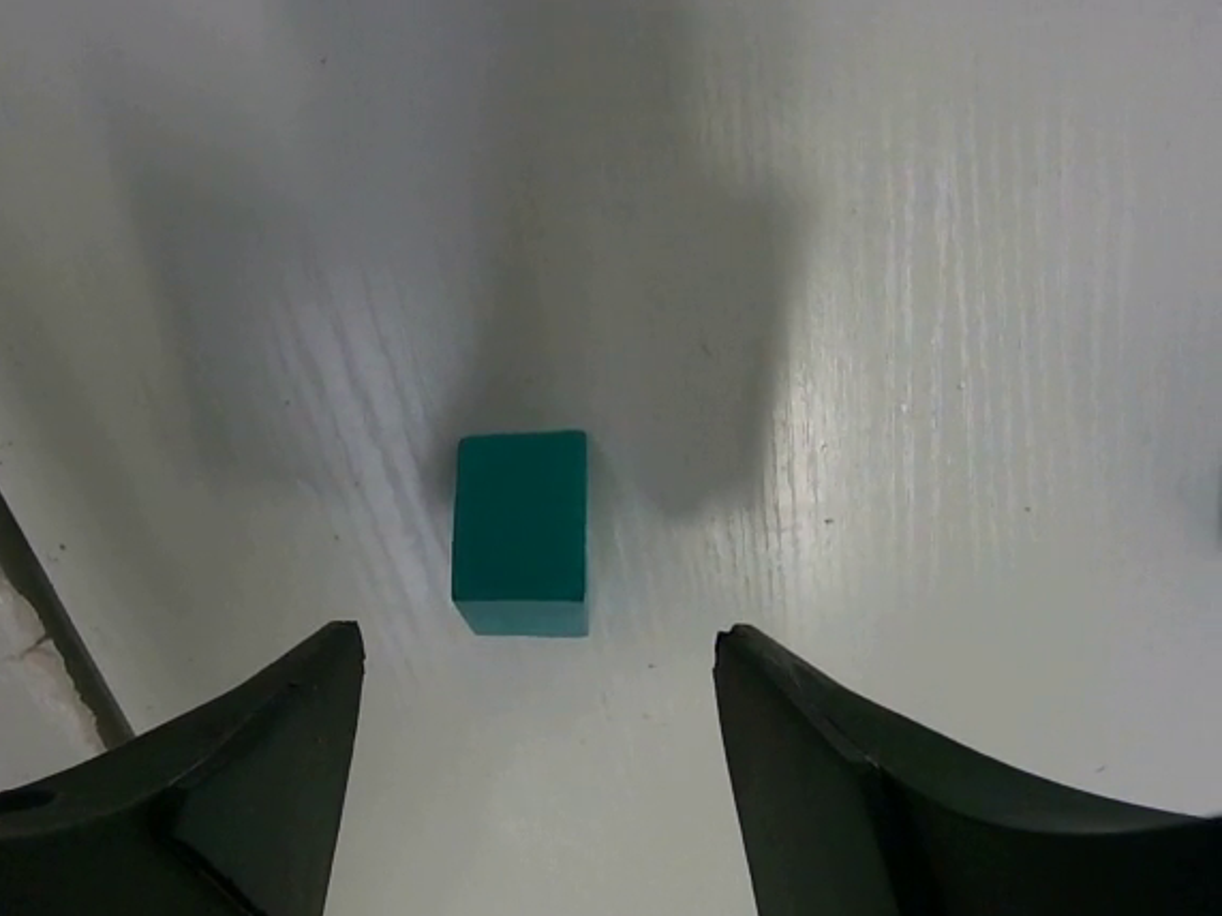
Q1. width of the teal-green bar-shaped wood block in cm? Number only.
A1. 2.5

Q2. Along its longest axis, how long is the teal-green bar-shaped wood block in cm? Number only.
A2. 4.2

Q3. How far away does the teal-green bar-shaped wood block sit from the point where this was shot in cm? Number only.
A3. 16.1

